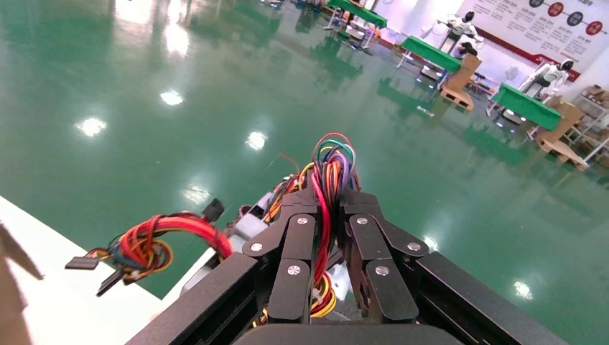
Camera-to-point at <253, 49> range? About 3.15 m.
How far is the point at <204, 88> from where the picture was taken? About 2.29 m.
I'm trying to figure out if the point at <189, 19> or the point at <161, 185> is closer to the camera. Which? The point at <161, 185>.
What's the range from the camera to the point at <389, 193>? About 2.21 m.
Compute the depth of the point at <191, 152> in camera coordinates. About 1.76 m.
